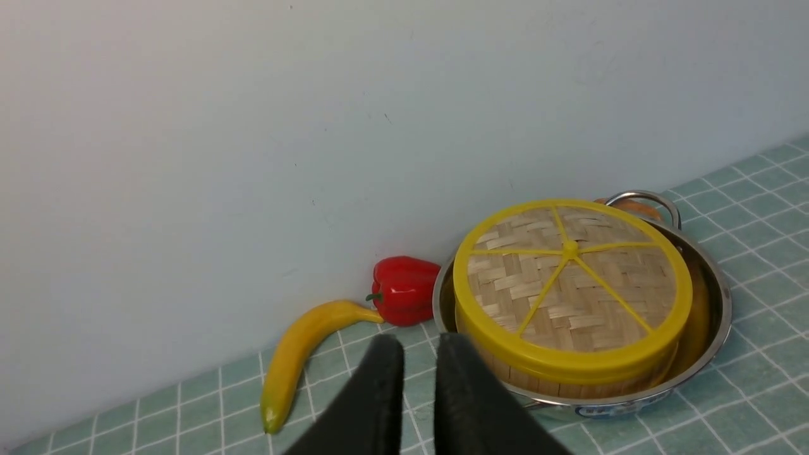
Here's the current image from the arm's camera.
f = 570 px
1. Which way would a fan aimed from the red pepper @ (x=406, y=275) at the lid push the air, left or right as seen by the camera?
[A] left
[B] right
[B]
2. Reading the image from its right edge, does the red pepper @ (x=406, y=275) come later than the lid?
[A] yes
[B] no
[A]
